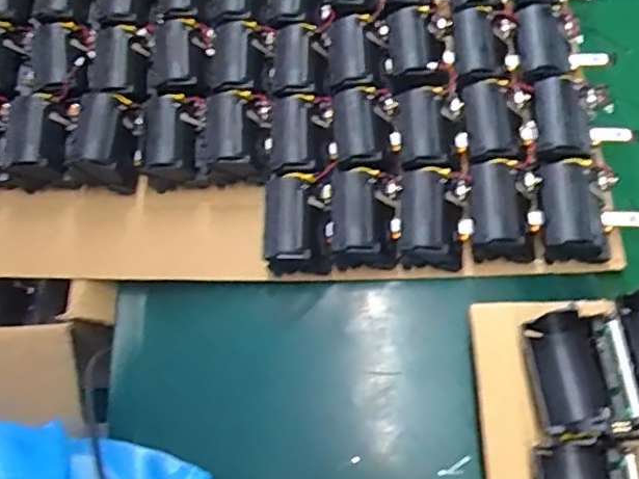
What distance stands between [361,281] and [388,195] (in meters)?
0.07

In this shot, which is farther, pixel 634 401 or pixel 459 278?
pixel 459 278

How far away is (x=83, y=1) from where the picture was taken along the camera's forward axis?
0.51 meters

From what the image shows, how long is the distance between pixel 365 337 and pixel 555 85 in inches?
9.46

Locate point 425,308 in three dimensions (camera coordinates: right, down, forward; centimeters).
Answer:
(7.8, 5.0, 43.4)

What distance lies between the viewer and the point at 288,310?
17.70 inches

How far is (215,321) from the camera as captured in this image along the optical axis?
1.480 feet

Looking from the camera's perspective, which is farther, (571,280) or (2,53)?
(2,53)

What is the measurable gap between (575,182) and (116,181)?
1.110 feet

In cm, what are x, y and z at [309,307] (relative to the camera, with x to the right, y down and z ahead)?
(-0.8, 5.1, 44.9)

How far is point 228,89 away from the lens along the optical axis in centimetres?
46.7

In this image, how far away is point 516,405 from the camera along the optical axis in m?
0.35

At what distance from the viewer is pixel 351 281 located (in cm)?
44.8

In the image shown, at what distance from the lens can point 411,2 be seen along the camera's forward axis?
0.49 m

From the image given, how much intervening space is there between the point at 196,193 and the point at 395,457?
0.25m

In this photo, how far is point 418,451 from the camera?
40.1 centimetres

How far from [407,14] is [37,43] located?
1.008 ft

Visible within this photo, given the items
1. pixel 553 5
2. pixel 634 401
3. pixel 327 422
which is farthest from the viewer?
pixel 553 5

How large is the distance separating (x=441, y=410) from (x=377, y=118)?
0.22 meters

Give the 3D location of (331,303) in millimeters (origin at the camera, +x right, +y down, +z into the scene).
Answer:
(9, 49, 447)

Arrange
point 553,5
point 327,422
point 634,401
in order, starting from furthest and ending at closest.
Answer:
point 553,5
point 327,422
point 634,401

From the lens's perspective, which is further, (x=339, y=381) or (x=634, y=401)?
(x=339, y=381)

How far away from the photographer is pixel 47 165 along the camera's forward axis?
1.454 ft
